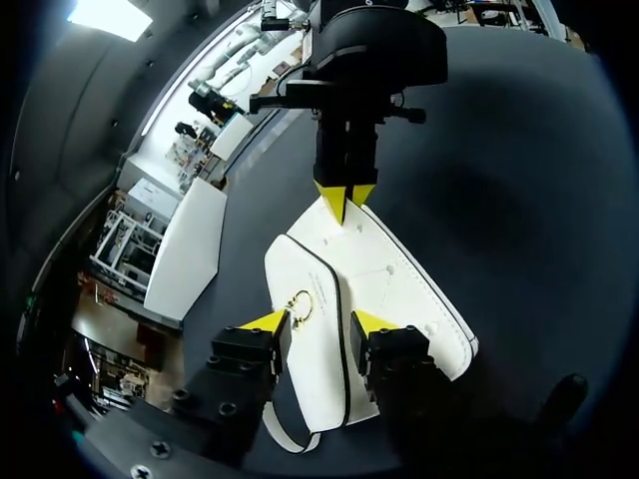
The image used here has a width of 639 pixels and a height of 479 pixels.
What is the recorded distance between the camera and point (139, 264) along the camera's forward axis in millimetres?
2708

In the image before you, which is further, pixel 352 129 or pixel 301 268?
pixel 301 268

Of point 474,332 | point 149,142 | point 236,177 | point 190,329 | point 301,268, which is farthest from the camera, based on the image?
point 149,142

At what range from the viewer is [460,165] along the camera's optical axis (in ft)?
0.599

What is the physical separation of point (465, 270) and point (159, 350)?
4807mm

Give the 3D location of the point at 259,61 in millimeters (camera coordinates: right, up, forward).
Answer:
(-1400, 4113, 3496)

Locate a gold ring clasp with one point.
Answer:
(300, 307)

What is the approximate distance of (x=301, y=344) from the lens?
151 millimetres

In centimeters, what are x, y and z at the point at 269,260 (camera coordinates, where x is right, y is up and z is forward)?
(-5.7, -2.7, 23.7)

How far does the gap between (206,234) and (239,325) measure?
32.0 centimetres

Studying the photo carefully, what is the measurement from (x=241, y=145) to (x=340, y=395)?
1417 millimetres

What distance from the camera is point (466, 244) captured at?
151mm

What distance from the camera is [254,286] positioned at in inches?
13.39

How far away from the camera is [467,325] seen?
0.119 m

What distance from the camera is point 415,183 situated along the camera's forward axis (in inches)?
8.53

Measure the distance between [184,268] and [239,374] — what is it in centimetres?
49.1

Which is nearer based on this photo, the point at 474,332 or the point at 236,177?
the point at 474,332

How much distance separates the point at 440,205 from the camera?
7.25 inches
